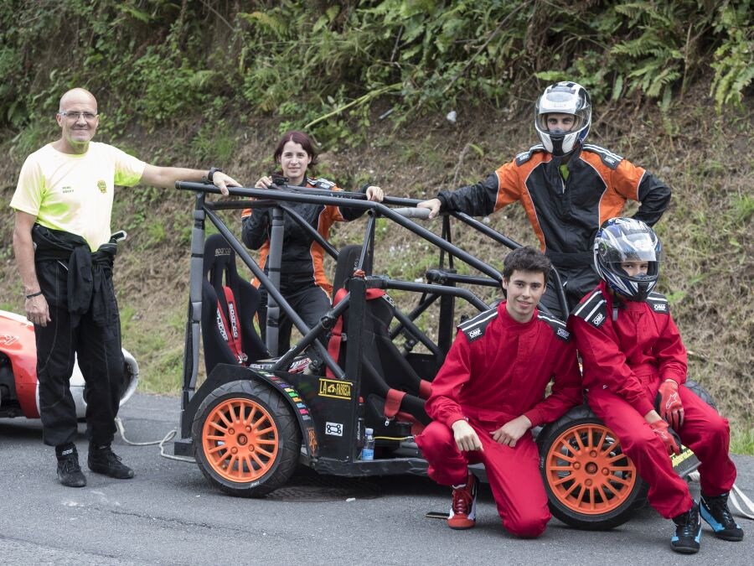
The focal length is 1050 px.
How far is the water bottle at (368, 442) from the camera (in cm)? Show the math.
Endpoints: (369, 428), (366, 461)
Real span: about 17.6 cm
Apparent span = sqrt((369 - 366)^2 + (461 - 428)^2) = 33 px
Distance = focal length * real span / apparent span = 1050 * 17.6 / 33 = 560.0 cm
